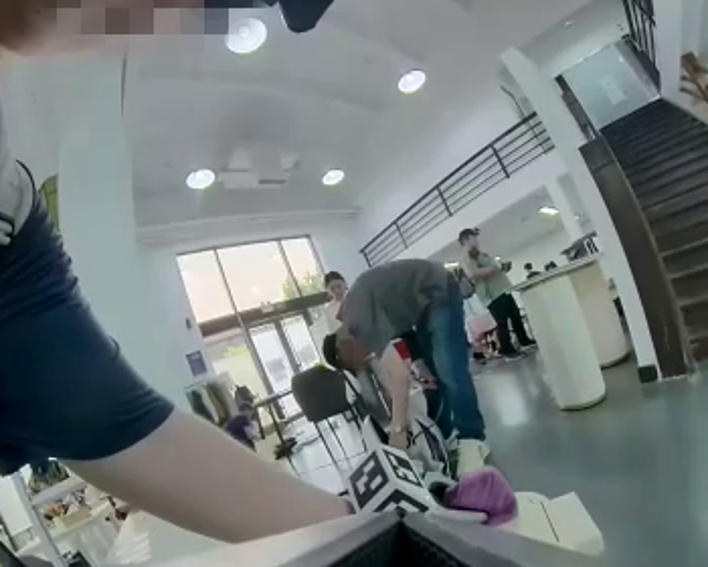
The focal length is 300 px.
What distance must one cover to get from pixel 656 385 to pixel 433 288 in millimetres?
1279

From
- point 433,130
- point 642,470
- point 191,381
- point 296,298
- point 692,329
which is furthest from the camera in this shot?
point 296,298

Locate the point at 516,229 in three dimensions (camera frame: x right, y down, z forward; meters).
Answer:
(3.496, -1.322, 6.279)

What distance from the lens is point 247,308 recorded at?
22.666ft

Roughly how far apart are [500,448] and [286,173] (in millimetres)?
6680

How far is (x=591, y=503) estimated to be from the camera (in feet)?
1.949

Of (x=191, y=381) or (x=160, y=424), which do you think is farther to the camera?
(x=191, y=381)

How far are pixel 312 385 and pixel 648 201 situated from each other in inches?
132.32

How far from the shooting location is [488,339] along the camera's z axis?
12.482ft

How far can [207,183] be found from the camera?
5927 millimetres

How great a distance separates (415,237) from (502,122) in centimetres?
305.0

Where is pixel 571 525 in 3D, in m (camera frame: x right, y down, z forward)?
(0.261, 0.283, 0.233)

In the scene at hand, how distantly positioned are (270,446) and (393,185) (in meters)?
6.402

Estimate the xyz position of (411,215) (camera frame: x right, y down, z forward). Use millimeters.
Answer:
(1300, -1601, 7194)

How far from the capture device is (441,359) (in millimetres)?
1427

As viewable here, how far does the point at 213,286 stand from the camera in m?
6.729

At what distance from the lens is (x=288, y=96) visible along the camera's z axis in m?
5.336

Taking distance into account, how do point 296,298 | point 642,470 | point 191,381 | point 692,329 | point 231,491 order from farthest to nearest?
point 296,298, point 191,381, point 692,329, point 642,470, point 231,491

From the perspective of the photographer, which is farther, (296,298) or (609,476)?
(296,298)

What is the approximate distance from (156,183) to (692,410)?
24.603 feet

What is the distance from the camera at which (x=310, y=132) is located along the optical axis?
621.5 centimetres

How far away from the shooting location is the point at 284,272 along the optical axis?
25.482 feet

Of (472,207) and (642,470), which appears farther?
(472,207)
